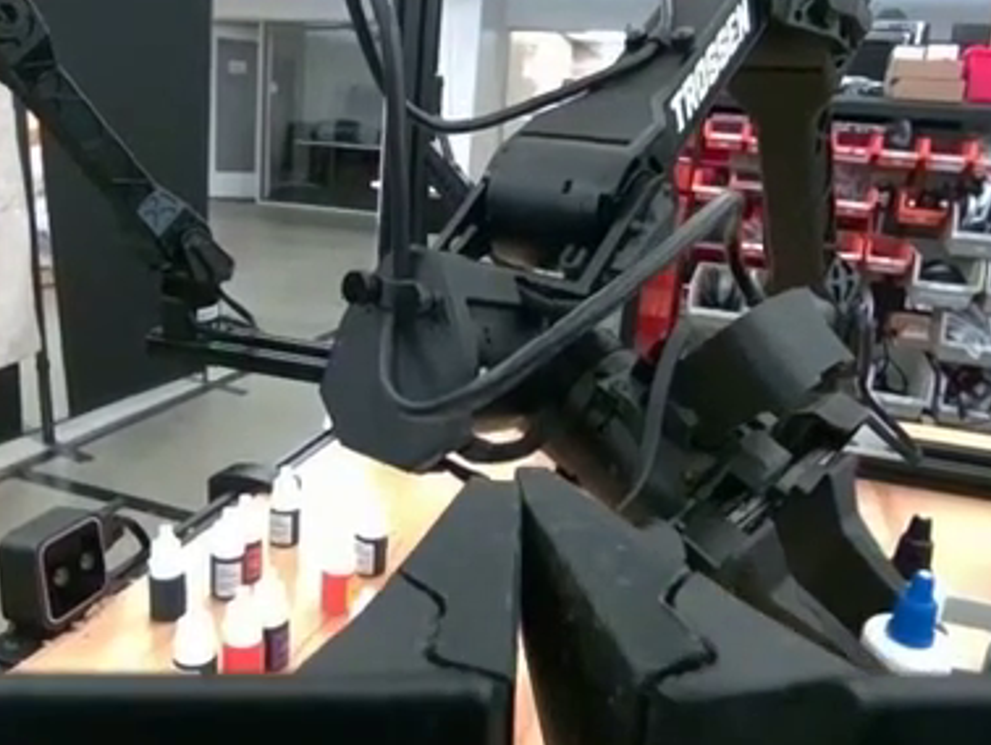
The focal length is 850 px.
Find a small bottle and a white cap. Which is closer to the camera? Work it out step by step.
Small bottle: pixel (169, 575), depth ≈ 43.0 cm
White cap: pixel (197, 636), depth ≈ 36.9 cm
Compare the depths: 36.9 < 43.0
Closer: white cap
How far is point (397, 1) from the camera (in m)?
0.73
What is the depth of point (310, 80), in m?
4.73
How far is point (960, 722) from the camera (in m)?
0.04
